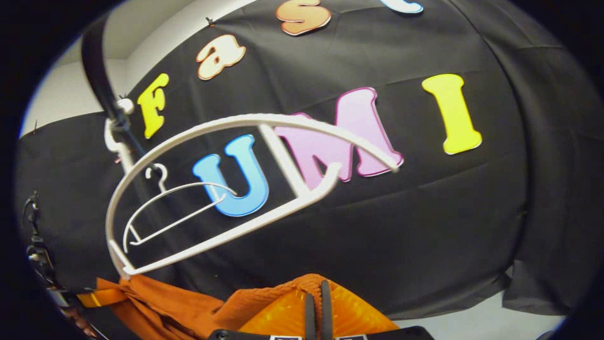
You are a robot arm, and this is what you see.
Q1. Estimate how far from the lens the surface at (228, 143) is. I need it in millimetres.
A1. 747 mm

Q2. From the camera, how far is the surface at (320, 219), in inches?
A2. 28.4 in

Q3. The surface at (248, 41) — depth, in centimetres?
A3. 66.4 cm

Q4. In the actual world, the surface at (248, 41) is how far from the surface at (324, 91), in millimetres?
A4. 430 mm

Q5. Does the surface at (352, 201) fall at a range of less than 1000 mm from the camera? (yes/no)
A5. yes

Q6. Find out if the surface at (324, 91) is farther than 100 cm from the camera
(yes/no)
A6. no

